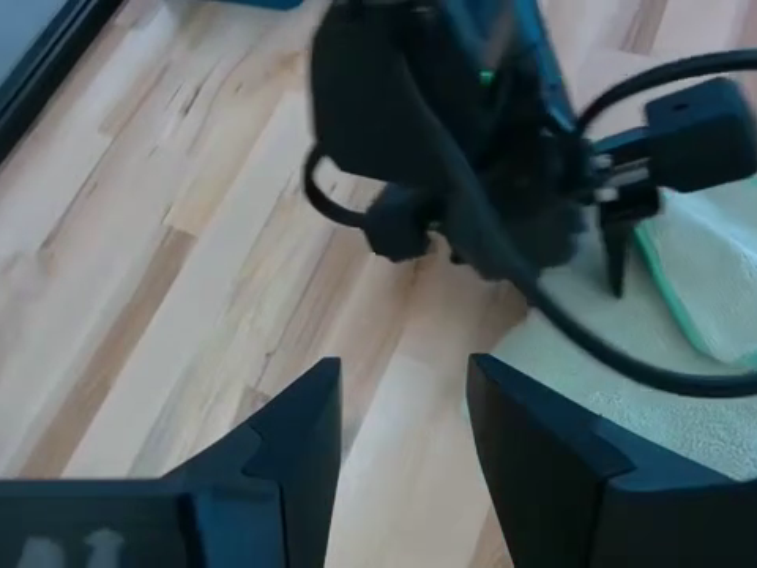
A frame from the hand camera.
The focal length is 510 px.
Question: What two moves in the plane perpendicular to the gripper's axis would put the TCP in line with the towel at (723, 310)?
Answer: Go 20.0 centimetres to the right and 5.5 centimetres down.

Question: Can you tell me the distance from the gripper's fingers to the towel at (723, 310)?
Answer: The gap is 27.1 centimetres.

